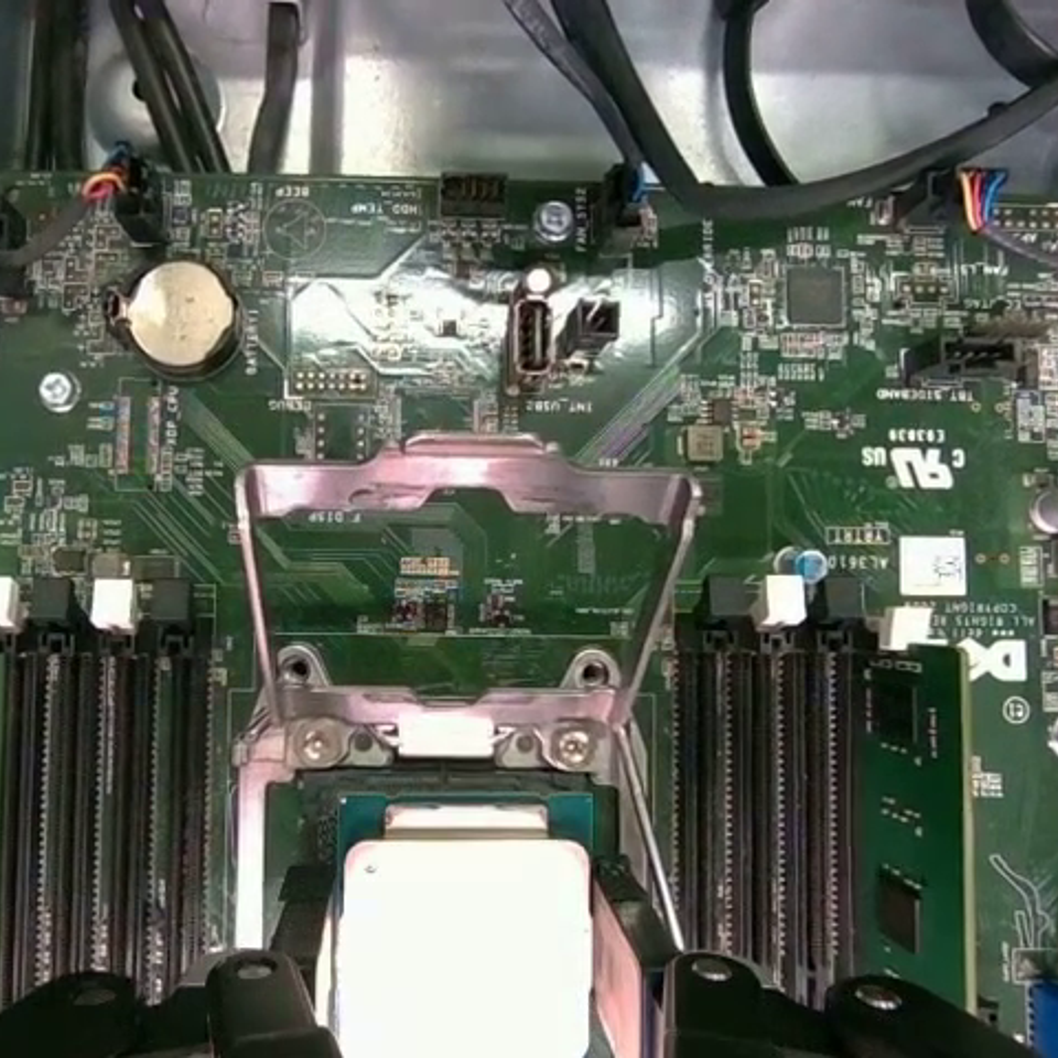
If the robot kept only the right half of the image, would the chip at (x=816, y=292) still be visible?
Yes.
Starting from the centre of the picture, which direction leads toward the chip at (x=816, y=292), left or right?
Right.
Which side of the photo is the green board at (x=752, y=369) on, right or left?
Right.
